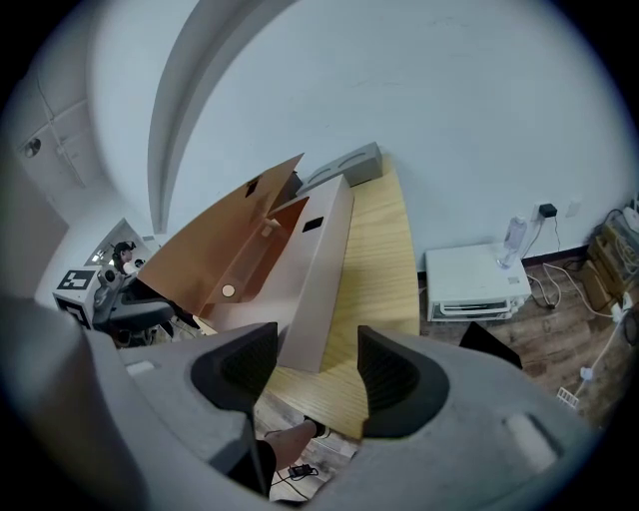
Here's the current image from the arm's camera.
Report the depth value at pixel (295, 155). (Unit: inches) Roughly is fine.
about 20 inches

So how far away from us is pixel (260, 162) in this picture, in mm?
about 585 millimetres

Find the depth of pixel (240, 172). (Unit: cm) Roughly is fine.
about 66 centimetres

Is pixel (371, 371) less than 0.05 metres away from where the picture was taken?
no

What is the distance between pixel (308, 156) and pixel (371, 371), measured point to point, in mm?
about 619 millimetres

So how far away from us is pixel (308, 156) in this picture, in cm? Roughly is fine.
about 51 centimetres

